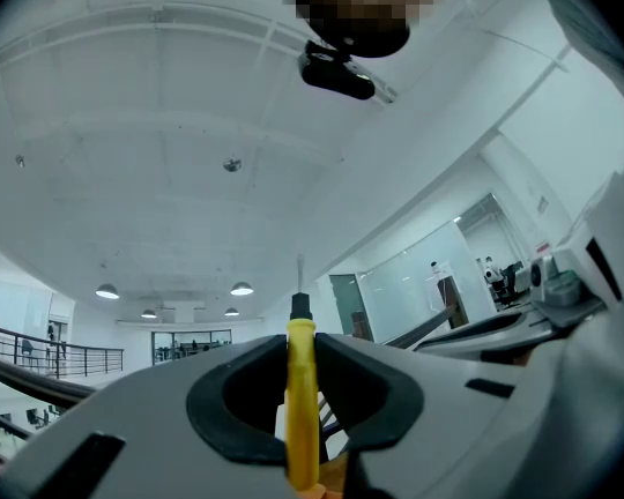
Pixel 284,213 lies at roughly 3.34 m from the camera.
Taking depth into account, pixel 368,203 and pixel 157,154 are 2.83 m apart.
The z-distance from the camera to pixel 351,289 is 3.94 m.
